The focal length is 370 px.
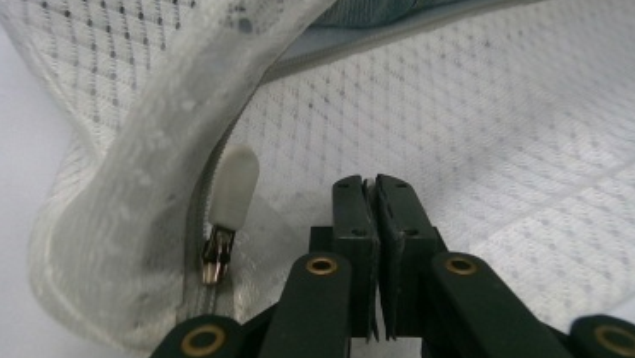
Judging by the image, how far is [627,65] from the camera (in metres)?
0.15

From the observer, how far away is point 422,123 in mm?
140

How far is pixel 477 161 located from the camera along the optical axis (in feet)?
0.43

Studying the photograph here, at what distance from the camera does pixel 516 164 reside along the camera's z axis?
0.428ft

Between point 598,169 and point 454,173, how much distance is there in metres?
0.05

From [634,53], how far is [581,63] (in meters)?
0.03

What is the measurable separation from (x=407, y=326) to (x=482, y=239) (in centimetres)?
5.8

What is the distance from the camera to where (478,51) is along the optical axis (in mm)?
155

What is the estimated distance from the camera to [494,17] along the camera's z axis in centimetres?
16.4

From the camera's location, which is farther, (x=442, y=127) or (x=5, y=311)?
(x=442, y=127)

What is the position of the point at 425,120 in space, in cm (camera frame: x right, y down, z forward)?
(4.2, -2.2, 14.1)

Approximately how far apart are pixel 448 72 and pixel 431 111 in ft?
0.07

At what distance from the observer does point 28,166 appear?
133 millimetres

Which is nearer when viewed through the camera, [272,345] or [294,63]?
[272,345]

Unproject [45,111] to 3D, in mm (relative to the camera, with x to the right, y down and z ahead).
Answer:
(-104, -26, 145)

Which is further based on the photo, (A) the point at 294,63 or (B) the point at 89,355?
(A) the point at 294,63

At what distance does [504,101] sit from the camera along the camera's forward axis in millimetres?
143
